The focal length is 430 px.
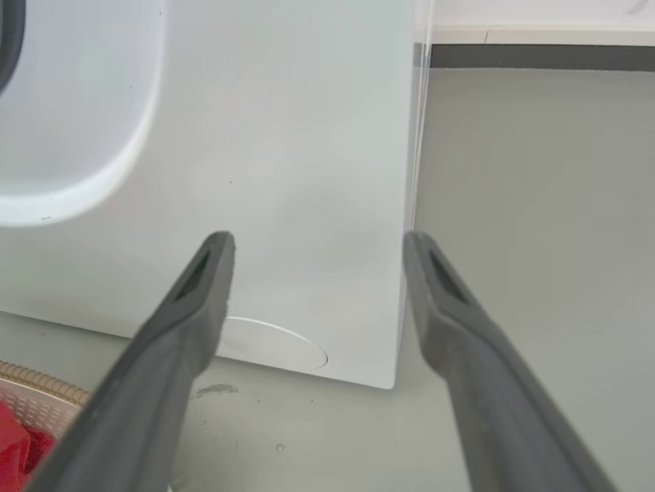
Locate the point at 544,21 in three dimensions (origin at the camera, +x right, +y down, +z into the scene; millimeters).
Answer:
(337, -350, 652)

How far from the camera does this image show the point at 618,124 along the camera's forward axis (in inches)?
24.21

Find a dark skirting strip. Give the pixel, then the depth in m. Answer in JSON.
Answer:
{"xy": [643, 59], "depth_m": 0.656}

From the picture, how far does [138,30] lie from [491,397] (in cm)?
17.5

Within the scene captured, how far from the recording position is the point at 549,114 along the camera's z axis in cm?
64.6

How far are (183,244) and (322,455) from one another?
25.5cm

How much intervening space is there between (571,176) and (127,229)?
1.811 feet

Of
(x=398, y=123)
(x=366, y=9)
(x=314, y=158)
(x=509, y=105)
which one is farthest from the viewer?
(x=509, y=105)

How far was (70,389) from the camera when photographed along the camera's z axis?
0.986ft

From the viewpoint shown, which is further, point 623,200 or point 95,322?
point 623,200

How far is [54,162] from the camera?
0.829 ft

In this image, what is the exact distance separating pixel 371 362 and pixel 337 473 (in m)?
0.118

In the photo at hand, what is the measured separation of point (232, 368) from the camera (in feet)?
1.510

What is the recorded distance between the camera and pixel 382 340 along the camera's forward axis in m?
0.318

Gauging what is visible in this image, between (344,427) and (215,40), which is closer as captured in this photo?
(215,40)

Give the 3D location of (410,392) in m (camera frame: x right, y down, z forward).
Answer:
(0.080, 0.142, 0.430)

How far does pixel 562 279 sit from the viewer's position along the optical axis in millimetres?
487

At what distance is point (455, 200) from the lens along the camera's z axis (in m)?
0.569
